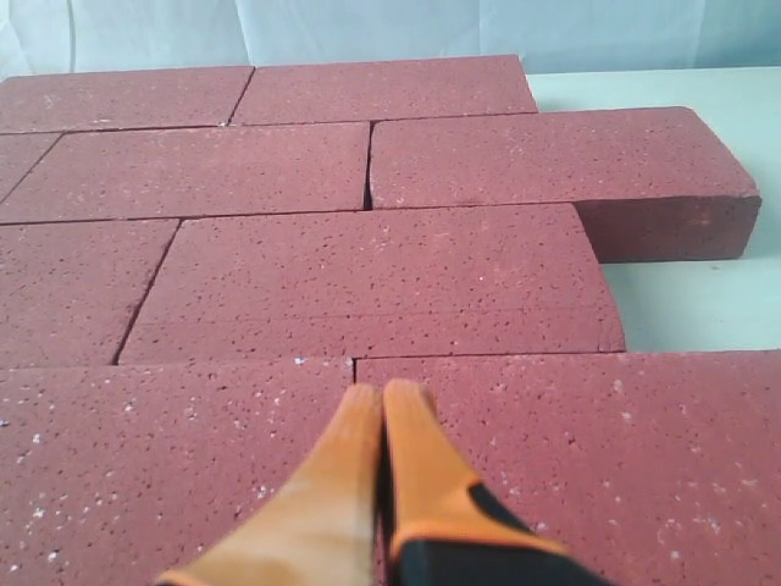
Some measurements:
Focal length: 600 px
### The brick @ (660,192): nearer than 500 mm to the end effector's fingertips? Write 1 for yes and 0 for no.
1

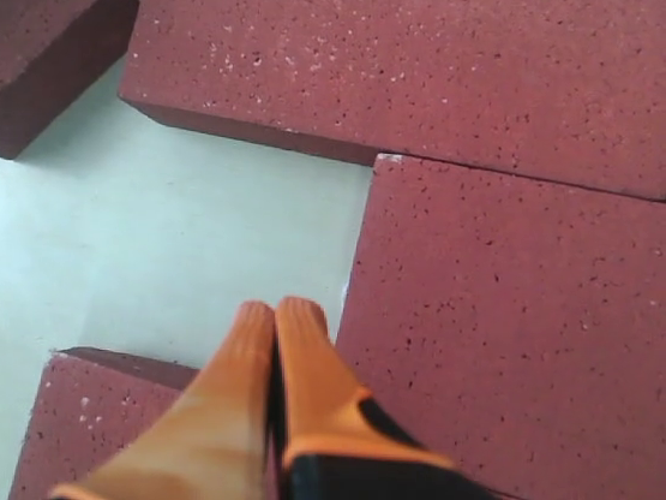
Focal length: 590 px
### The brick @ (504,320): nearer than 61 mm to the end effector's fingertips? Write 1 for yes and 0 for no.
0

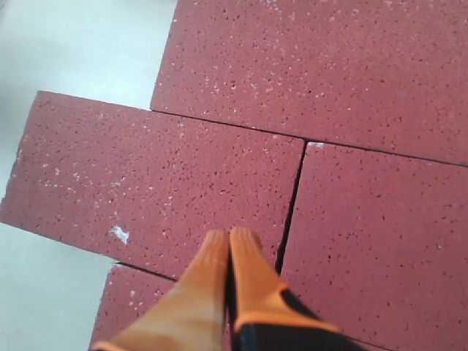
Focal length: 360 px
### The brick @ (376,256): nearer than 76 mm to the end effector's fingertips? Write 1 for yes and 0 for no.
0

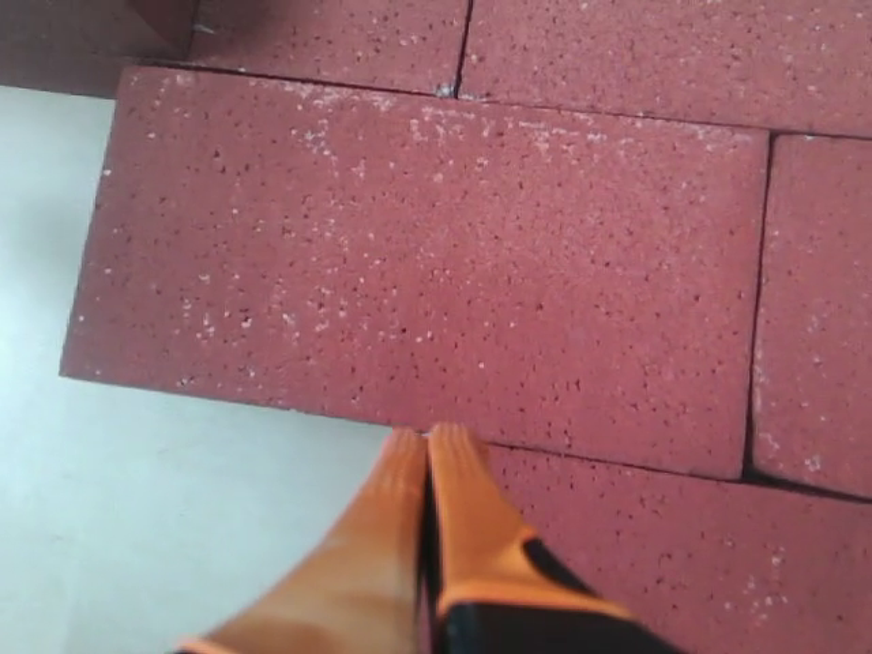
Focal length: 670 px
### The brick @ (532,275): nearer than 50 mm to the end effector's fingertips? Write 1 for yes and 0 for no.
0

